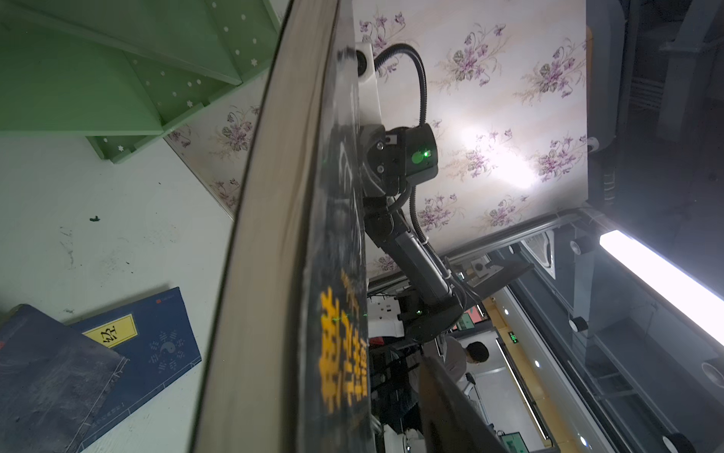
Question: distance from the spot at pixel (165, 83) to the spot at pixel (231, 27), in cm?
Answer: 13.4 cm

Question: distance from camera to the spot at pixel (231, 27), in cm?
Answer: 35.8 cm

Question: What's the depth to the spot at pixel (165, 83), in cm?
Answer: 38.7 cm

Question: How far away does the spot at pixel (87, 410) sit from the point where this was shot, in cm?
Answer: 29.1 cm

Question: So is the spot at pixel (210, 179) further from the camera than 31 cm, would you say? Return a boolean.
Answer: true

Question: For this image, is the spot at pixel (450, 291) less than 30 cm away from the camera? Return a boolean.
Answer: false

